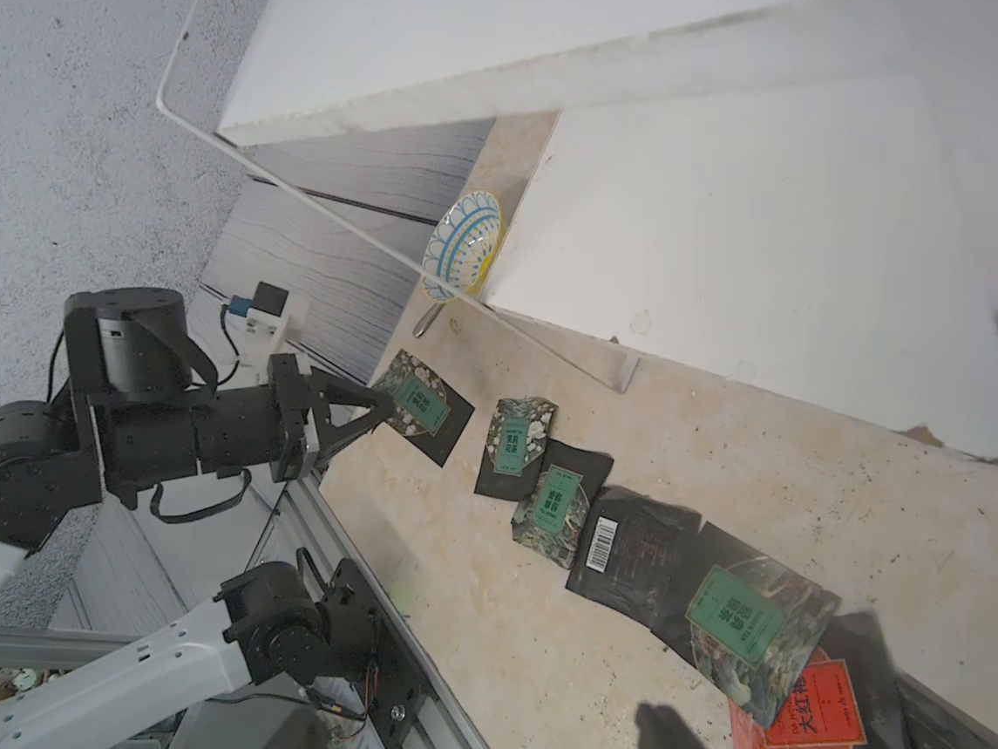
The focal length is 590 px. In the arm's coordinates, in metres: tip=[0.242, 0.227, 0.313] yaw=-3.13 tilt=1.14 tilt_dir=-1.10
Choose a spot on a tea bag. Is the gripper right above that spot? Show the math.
Tea bag: pixel (418, 401)
Going straight down, the gripper lands at: (915, 726)
Error right in the picture ≈ -0.287 m
Error up in the picture ≈ 0.228 m
Picture right, in the arm's axes = (cos(yaw), sin(yaw)) = (cos(-3.13), sin(-3.13)) = (-1.000, -0.012)
Picture up, in the arm's axes = (-sin(yaw), cos(yaw)) = (0.012, -1.000)
Move = error right * picture right + error up * picture up = -0.287 * (-1.000, -0.012) + 0.228 * (0.012, -1.000) = (0.290, -0.225) m
New position = tip + move = (0.242, 0.227) + (0.290, -0.225) = (0.532, 0.002) m
Length of the move = sqrt(0.290^2 + (-0.225)^2) = 0.367 m
Lined up (within 0.02 m)? 0.367 >= 0.02, so no
